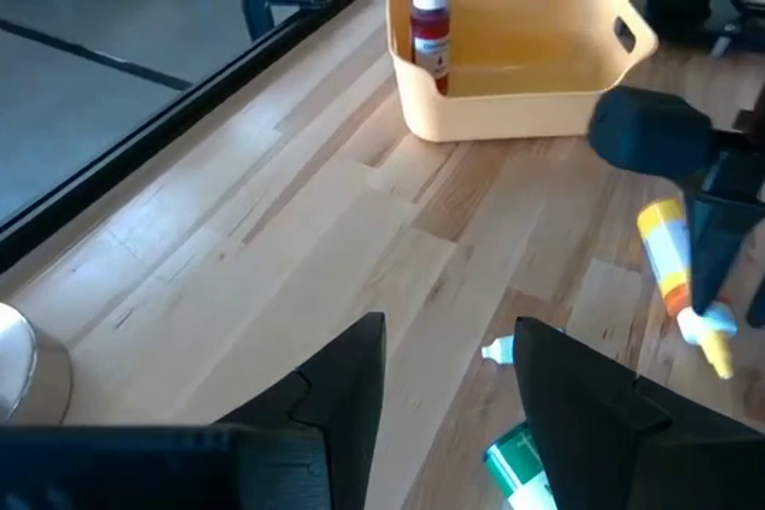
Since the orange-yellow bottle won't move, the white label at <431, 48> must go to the right in the image to meet it.
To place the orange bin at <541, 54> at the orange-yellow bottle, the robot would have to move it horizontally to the right in the image.
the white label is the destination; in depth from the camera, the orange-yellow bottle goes farther
